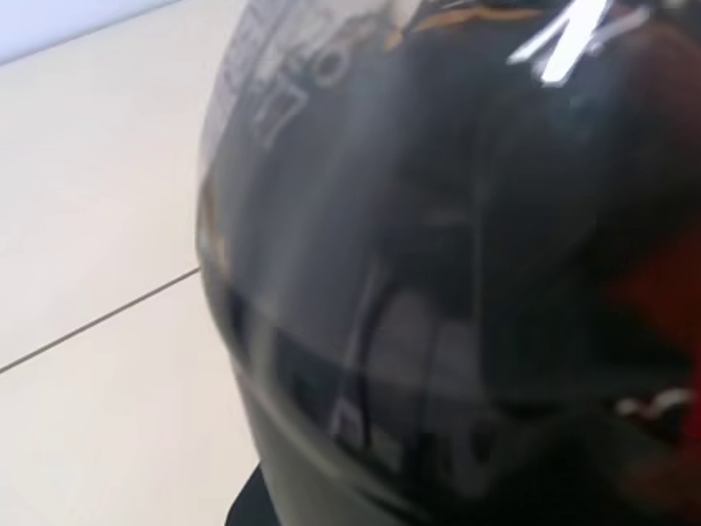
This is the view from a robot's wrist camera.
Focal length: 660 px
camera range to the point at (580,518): 86 mm
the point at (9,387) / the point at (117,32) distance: 385 mm
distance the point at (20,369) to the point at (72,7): 404 mm
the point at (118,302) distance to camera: 254 mm
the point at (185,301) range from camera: 245 mm
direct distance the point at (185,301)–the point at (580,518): 185 mm
